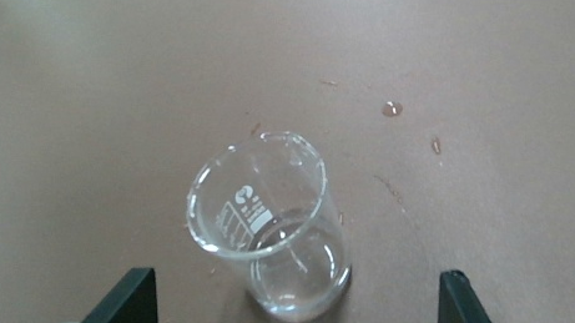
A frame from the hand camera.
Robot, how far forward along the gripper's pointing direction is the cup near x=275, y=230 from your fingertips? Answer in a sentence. The cup near x=275, y=230 lies ahead of the gripper tips, along the gripper axis, by 1.9 inches.
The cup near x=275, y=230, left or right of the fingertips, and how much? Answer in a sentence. The off-center distance of the cup near x=275, y=230 from the gripper centerline is 0.6 inches left.
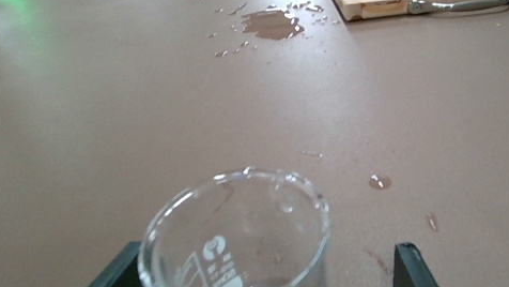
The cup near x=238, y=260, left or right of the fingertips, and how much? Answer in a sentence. The off-center distance of the cup near x=238, y=260 from the gripper centerline is 0.6 inches left.
